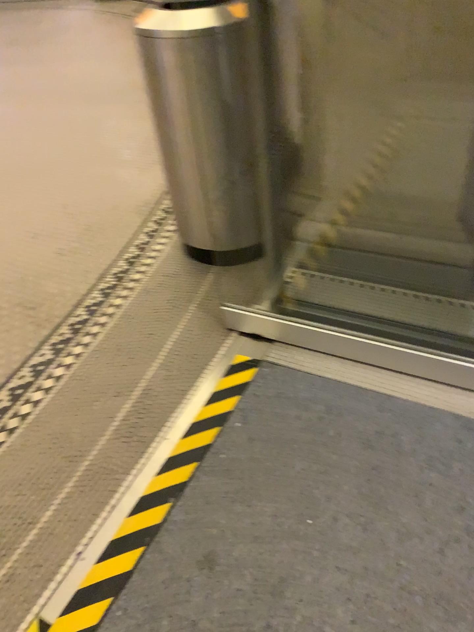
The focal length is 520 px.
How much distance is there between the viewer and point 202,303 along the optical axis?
2.23 m

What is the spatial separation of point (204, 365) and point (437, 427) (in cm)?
82

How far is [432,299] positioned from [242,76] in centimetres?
114

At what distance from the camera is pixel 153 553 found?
1.40m

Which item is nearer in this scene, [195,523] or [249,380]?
[195,523]

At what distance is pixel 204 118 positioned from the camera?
6.57 feet

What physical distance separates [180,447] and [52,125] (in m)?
3.61

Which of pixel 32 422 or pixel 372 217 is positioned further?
pixel 372 217

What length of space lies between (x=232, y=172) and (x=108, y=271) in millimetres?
800

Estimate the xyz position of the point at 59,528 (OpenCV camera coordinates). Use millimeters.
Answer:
(-500, 620, 1479)

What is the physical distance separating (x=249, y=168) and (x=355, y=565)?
4.87 feet

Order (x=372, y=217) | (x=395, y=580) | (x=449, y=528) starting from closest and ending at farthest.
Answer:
(x=395, y=580) < (x=449, y=528) < (x=372, y=217)

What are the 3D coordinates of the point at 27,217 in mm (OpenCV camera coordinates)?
(-1227, -541, 3070)

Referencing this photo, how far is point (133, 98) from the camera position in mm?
4688

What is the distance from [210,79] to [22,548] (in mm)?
1647

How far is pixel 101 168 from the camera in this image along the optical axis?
11.7 feet

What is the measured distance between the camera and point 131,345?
206 cm

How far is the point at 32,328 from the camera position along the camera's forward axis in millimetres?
2229

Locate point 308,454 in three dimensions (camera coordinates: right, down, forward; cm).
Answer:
(22, 44, 158)

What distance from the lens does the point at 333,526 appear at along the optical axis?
1400 millimetres

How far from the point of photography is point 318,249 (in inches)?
92.5

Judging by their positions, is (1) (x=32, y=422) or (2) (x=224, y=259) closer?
(1) (x=32, y=422)

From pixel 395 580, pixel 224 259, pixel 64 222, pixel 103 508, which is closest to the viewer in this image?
pixel 395 580
